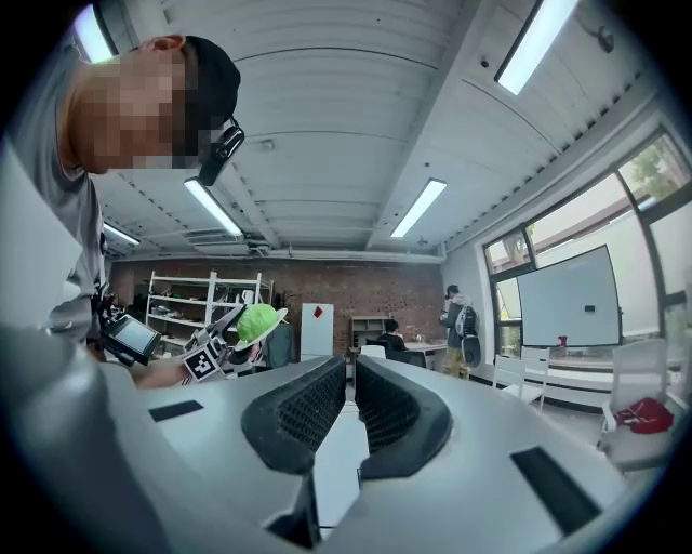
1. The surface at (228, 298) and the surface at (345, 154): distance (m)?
3.10 m or so.
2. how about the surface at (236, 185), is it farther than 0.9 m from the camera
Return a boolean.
True
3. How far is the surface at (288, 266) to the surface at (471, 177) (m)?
That's roughly 3.45 m.
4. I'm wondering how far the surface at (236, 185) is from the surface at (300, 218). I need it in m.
My estimate is 1.09 m.
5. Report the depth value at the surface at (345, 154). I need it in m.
Roughly 1.43 m from the viewpoint.
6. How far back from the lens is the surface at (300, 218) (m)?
Roughly 2.50 m.
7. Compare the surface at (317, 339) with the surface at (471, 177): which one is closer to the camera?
The surface at (471, 177), I think.
